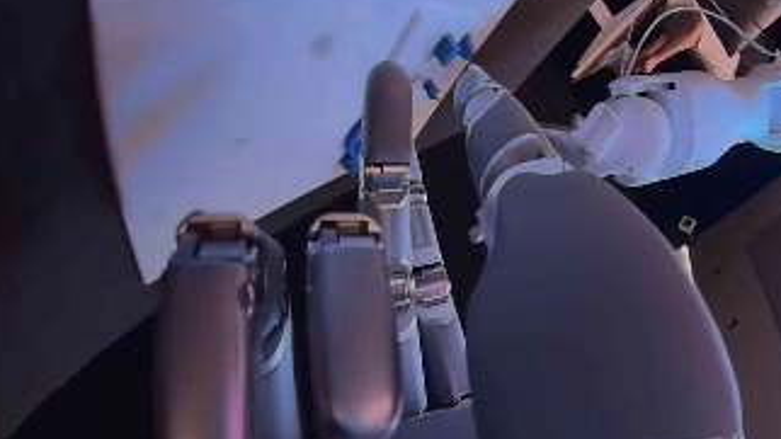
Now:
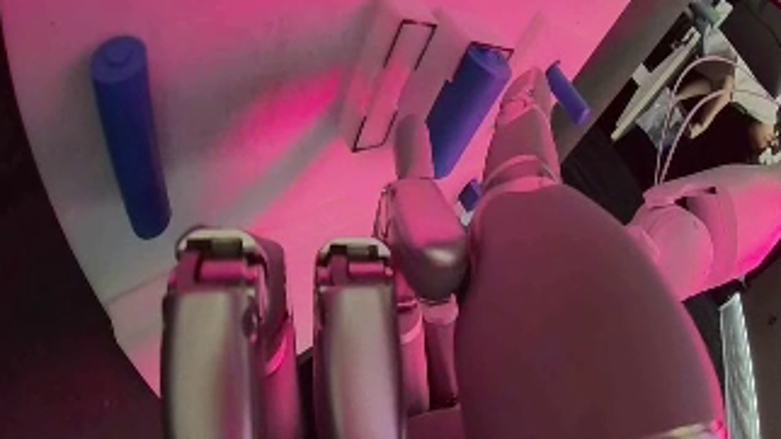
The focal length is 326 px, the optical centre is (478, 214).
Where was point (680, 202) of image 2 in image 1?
[642, 94]
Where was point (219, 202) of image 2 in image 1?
out of view
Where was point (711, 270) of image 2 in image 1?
[669, 154]
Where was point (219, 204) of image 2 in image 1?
out of view
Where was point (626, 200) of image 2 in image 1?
hidden
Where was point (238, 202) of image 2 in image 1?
out of view
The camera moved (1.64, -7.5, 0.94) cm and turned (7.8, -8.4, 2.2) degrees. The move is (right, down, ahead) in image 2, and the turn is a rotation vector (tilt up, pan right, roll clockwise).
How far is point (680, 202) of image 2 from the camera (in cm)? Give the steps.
Match in image 1: (642, 94)
Lens distortion: too large to triangulate
Estimated depth ≈ 33.3 cm
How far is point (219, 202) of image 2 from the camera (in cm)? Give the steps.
Match in image 1: out of view, so can't triangulate
Estimated depth ≈ 10.5 cm
